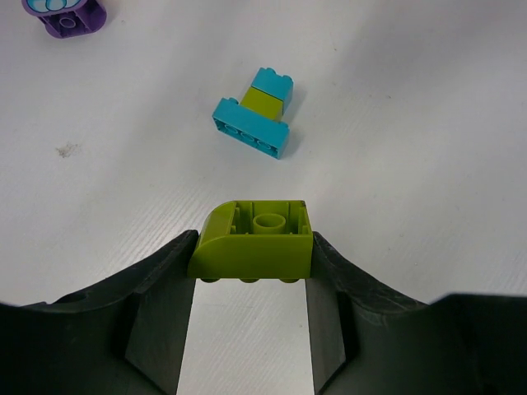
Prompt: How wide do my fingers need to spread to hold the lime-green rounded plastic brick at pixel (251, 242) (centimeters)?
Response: 4.2 centimeters

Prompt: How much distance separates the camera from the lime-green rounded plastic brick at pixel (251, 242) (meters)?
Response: 0.115 meters

